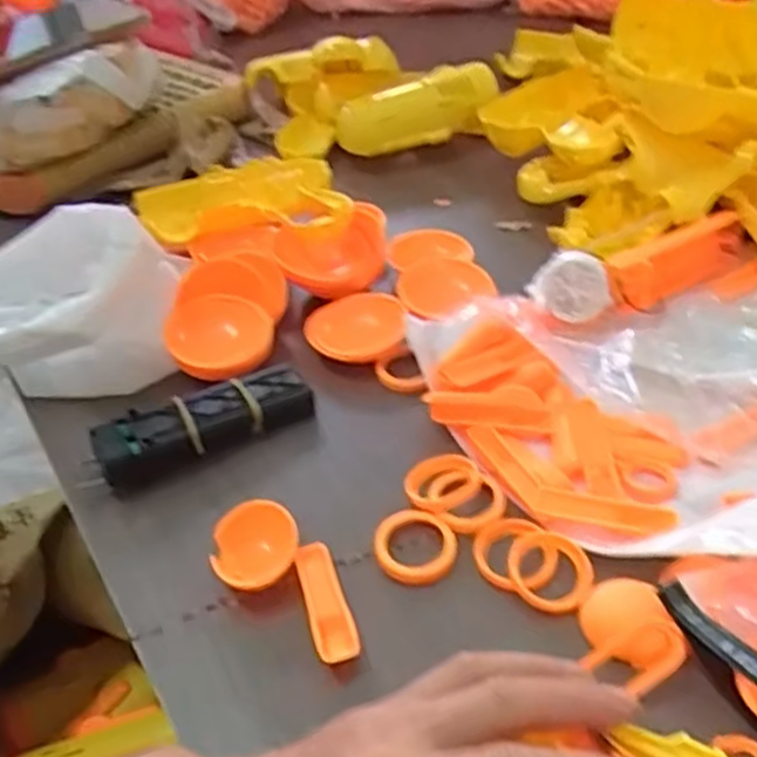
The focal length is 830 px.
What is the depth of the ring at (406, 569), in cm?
36.7
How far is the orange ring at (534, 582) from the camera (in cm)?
35.4
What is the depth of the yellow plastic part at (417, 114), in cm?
67.6
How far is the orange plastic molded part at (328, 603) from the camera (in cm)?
34.7
